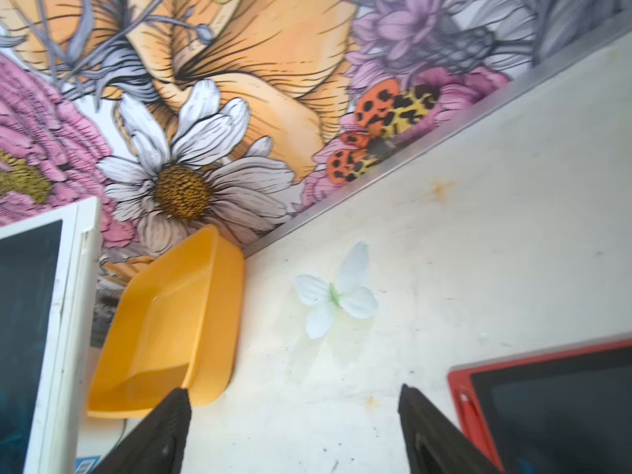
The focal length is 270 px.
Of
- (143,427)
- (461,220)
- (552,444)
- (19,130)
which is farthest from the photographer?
(19,130)

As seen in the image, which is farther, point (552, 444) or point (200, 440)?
point (200, 440)

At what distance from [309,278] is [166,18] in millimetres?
281

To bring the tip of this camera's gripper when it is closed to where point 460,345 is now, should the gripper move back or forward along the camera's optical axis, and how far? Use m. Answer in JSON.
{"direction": "forward", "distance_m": 0.116}

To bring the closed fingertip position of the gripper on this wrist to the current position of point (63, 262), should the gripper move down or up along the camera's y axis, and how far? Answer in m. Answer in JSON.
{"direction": "up", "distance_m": 0.040}

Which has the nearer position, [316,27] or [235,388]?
[316,27]

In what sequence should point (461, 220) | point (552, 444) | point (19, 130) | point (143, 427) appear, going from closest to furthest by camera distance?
point (143, 427) < point (552, 444) < point (461, 220) < point (19, 130)

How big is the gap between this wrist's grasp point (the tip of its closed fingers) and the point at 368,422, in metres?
0.17

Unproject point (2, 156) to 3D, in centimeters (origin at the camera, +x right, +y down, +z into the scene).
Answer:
(-40.3, -9.7, 31.3)

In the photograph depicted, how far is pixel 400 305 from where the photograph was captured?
250mm

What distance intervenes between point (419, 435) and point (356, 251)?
0.756 feet

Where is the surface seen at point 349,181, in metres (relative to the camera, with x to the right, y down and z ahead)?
(0.047, -0.074, 0.390)

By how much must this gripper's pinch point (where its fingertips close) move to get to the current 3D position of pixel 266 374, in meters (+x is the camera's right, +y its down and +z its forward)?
(-0.052, 0.099, 0.216)

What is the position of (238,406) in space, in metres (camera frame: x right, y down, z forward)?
(-0.098, 0.198, 0.318)

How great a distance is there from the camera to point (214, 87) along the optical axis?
282mm

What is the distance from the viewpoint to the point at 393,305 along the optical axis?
0.831ft

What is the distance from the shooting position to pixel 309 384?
27.5cm

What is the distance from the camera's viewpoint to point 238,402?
1.047 ft

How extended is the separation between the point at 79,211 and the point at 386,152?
0.33 meters

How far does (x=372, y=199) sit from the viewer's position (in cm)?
32.1

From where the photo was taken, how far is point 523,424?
17.1 centimetres

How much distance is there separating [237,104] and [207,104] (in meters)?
0.03

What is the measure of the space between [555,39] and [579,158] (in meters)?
0.14

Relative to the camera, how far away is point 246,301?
1.268 feet

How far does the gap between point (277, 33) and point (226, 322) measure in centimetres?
30.8

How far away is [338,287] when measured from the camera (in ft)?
0.99

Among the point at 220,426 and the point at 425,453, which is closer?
the point at 425,453
